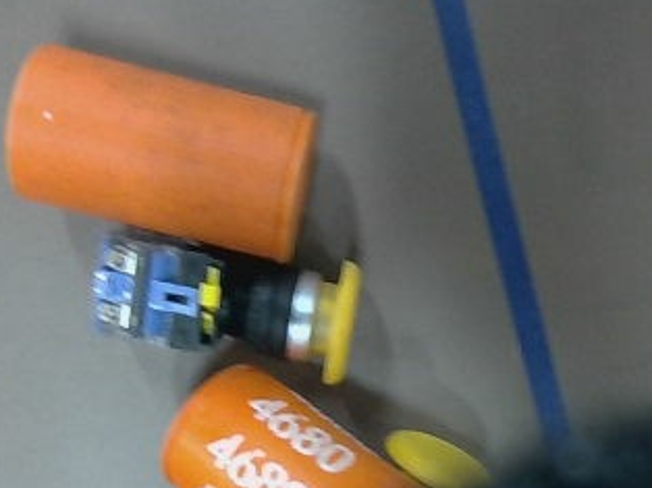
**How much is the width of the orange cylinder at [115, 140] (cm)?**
4.3 cm wide.

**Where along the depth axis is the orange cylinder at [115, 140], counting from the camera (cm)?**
It's about 26.6 cm away.

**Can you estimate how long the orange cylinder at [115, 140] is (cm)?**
It's 8.3 cm long.

